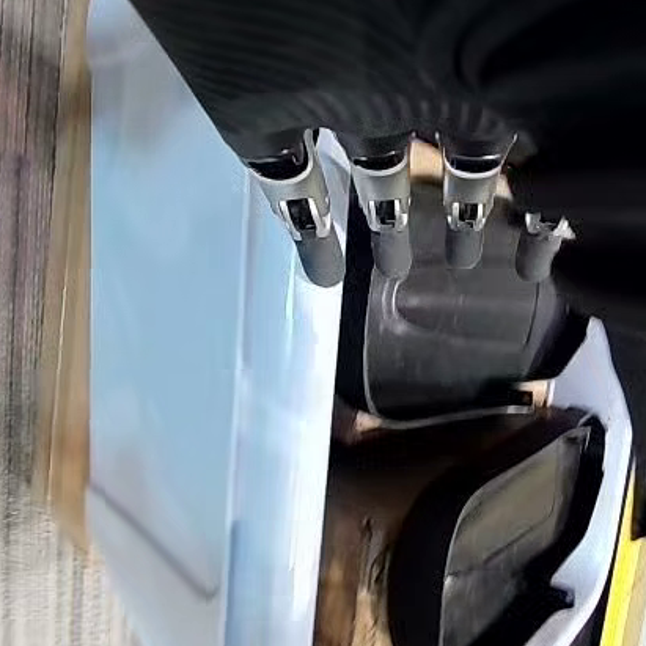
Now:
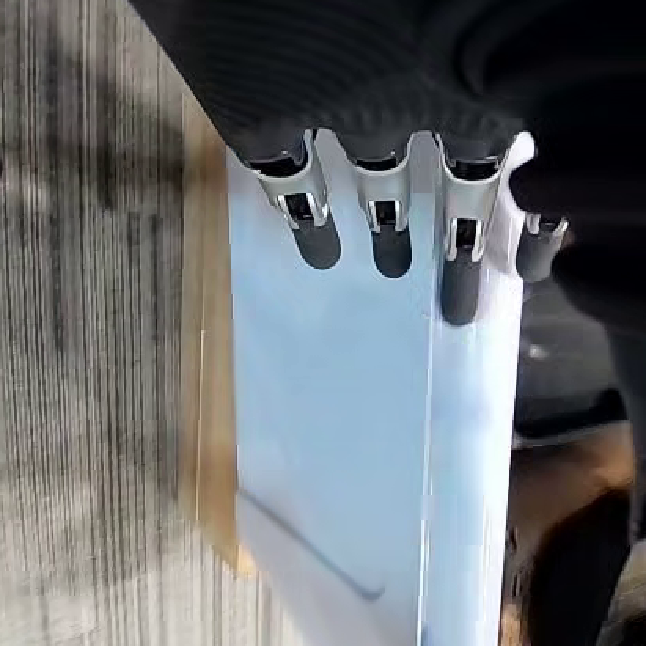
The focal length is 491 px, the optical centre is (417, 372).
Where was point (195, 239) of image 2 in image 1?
[65, 185]
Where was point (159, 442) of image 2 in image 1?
[12, 416]
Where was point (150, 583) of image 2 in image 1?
out of view
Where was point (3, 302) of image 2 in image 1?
out of view
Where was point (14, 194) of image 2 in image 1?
out of view
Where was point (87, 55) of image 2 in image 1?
out of view
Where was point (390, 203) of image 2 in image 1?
on the gripper
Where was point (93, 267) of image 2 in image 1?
out of view
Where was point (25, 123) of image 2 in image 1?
out of view
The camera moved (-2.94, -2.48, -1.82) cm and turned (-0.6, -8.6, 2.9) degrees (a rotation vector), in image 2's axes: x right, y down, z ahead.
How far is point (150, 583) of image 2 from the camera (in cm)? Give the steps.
In image 1: out of view, so can't triangulate
Depth ≈ 61.3 cm
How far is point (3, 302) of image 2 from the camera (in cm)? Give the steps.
In image 1: out of view, so can't triangulate
Depth ≈ 49.2 cm
